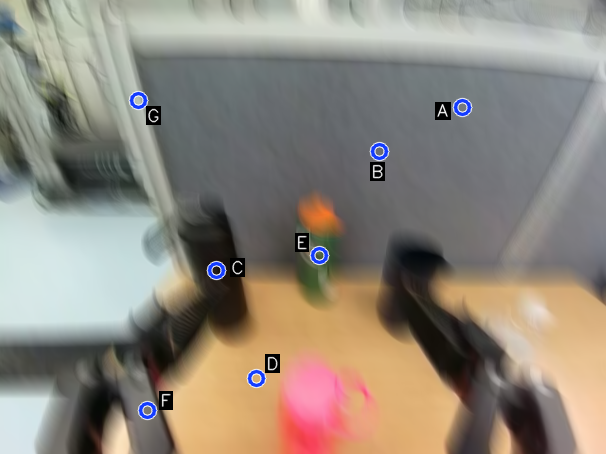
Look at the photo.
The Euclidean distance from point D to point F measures 32.9 centimetres.
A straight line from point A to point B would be 16.4 centimetres long.
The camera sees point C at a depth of 34.2 centimetres.
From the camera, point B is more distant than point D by 8.4 centimetres.
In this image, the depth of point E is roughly 44.2 centimetres.
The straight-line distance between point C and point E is 18.9 centimetres.
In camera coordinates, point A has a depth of 41.4 centimetres.
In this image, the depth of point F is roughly 8.5 centimetres.
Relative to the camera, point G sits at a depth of 38.3 centimetres.
